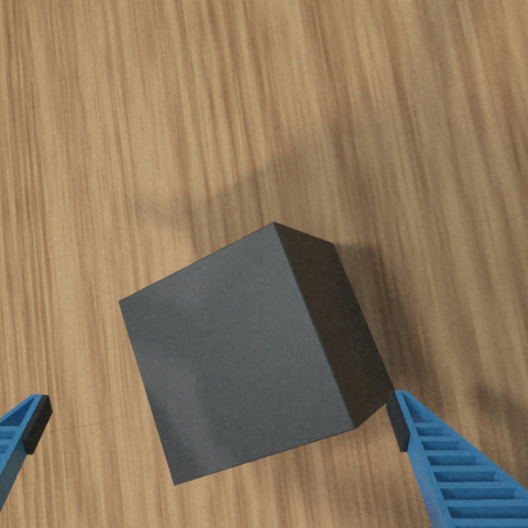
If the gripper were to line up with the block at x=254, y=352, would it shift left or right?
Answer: Right
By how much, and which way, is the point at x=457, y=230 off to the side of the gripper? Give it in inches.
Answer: Right: 3.4 in
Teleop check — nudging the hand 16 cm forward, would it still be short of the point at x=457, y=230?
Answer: Nope
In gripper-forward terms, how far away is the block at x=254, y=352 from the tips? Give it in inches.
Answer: 0.6 in
